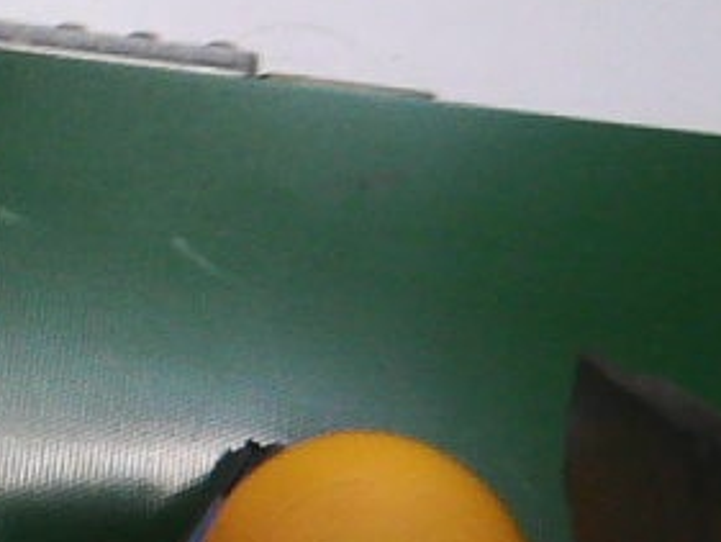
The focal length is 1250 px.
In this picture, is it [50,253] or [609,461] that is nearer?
[609,461]

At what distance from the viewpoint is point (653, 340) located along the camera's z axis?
0.749 feet

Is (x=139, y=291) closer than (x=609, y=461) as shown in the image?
No

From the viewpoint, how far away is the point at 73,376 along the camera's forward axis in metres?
0.21

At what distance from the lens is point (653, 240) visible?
0.759 ft

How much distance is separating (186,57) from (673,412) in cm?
13.6

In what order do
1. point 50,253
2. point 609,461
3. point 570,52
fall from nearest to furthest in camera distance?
point 609,461 → point 50,253 → point 570,52

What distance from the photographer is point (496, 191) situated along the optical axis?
0.23 metres

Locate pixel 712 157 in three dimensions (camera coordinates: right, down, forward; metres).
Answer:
(0.063, -0.021, 0.236)

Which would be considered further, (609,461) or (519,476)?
(519,476)

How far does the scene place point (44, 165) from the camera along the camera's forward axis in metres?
0.21

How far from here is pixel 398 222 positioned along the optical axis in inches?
8.80

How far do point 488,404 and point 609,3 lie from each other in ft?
0.45

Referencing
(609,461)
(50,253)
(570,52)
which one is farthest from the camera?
(570,52)

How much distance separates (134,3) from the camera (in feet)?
0.96

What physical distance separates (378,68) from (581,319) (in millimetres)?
100

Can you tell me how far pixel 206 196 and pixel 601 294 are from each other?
7.1 centimetres

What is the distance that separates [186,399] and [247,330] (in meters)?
0.02

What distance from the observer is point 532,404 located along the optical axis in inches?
8.76

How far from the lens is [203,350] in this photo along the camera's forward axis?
0.699 ft

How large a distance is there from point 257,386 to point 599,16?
151mm

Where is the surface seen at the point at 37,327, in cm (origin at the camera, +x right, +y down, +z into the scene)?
(-5.4, 1.0, 20.9)

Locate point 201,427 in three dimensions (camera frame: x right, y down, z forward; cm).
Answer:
(-2.7, 2.6, 21.1)
